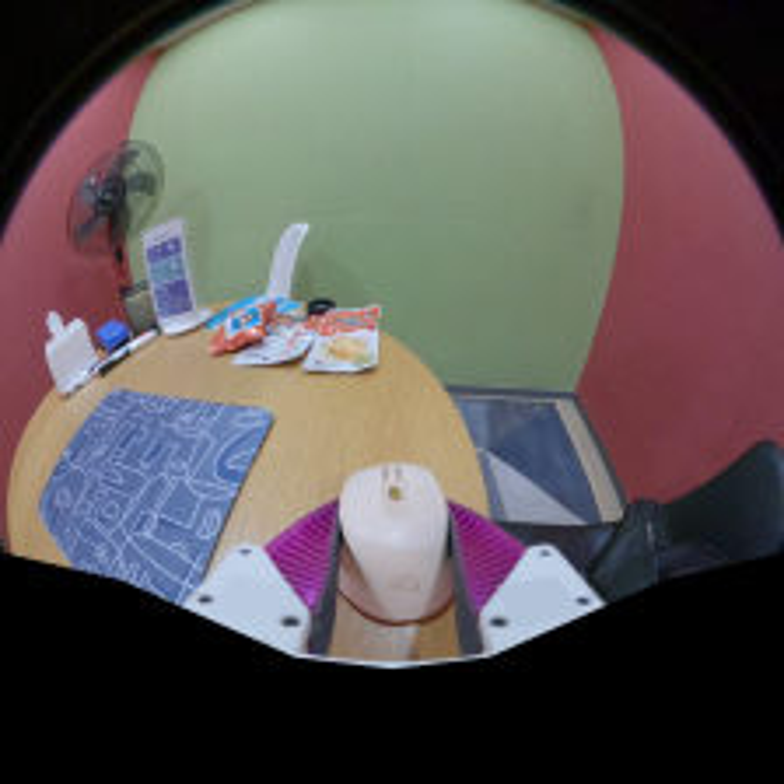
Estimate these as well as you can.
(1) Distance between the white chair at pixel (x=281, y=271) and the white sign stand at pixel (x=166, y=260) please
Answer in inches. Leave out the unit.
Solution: 18.9
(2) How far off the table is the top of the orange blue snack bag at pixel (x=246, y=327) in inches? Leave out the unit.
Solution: 1.3
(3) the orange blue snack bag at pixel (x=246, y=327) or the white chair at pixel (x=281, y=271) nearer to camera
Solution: orange blue snack bag
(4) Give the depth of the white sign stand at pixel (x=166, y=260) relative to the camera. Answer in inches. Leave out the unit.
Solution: 14.4
